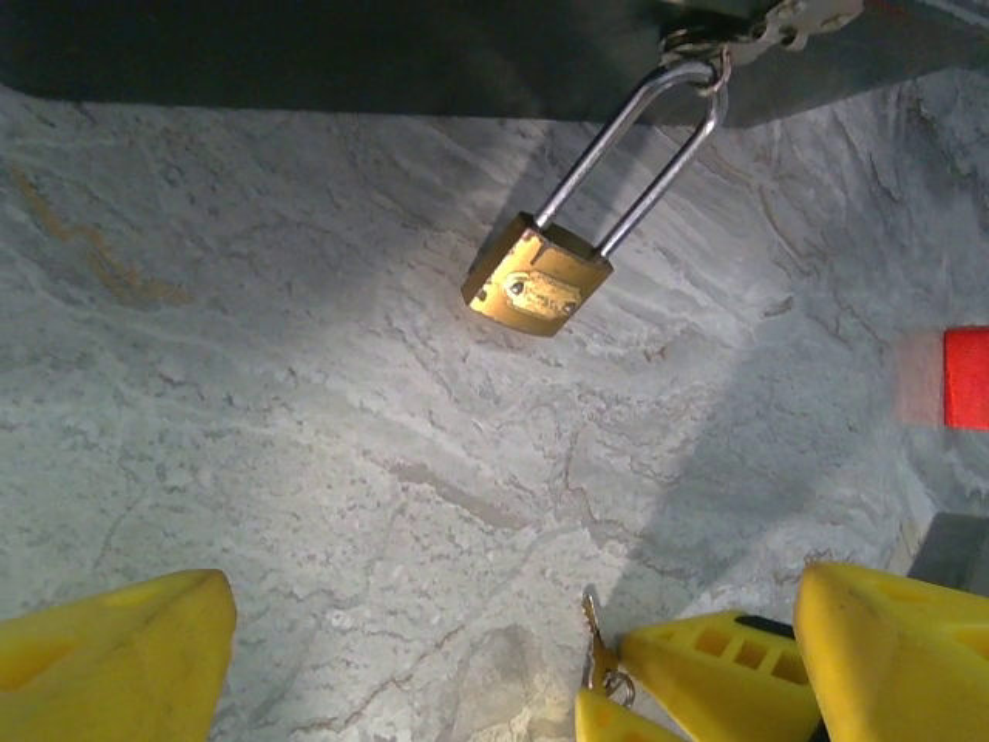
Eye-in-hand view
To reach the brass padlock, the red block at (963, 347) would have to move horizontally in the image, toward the left.
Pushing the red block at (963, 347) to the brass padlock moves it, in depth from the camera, closer
